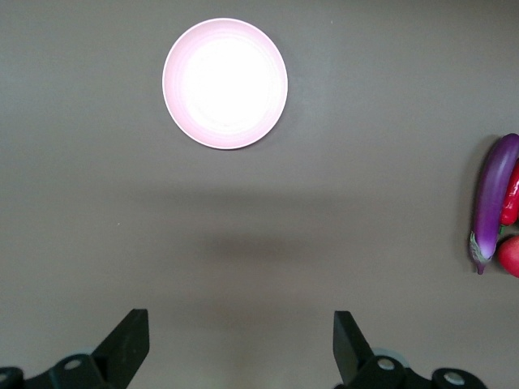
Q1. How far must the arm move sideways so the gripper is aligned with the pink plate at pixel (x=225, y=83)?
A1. left by 5 cm

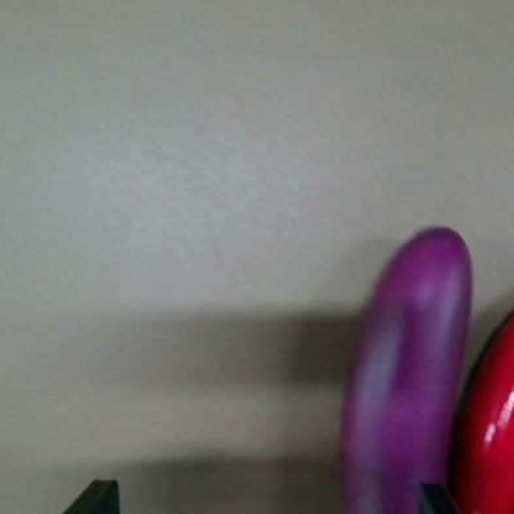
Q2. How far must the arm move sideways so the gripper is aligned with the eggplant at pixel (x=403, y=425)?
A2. right by 5 cm

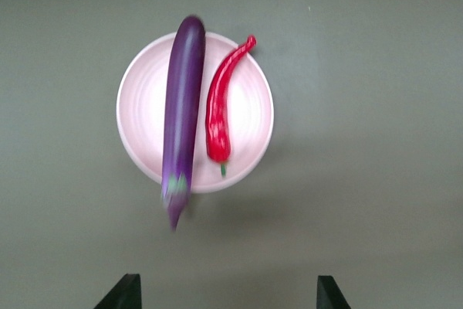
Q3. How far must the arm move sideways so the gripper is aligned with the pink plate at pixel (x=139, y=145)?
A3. left by 13 cm

